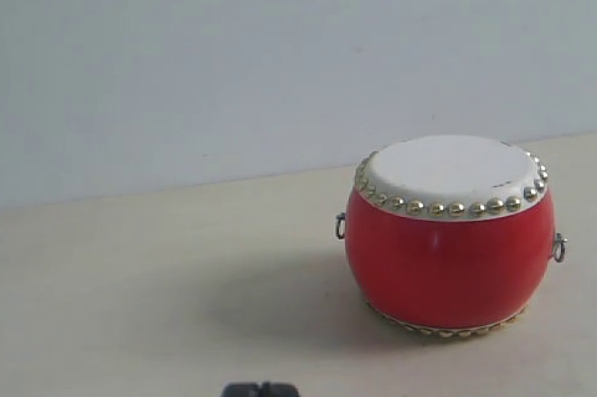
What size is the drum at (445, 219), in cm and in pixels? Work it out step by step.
True span ≈ 14.2 cm
Edge pixels: (424, 138), (476, 333)
Span in the image = √((476 − 424)² + (333 − 138)²) = 202 px
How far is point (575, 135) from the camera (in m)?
0.687
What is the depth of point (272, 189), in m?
0.654
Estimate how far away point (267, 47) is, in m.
0.612
